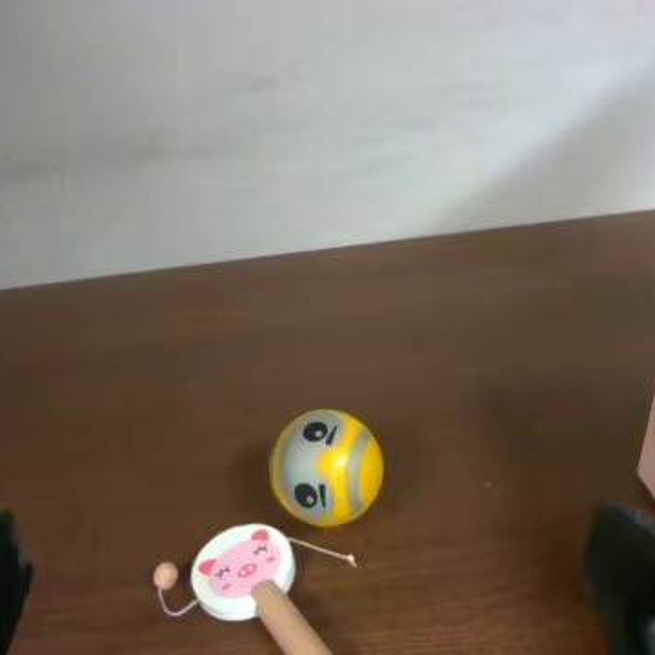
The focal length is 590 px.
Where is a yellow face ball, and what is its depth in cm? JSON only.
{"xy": [328, 453], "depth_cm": 28.2}
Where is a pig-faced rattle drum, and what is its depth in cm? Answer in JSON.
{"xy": [242, 570], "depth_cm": 28.1}
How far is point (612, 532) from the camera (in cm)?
8.8
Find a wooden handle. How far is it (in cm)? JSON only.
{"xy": [282, 619], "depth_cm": 25.5}
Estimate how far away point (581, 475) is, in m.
0.32
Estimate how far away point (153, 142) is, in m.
0.58
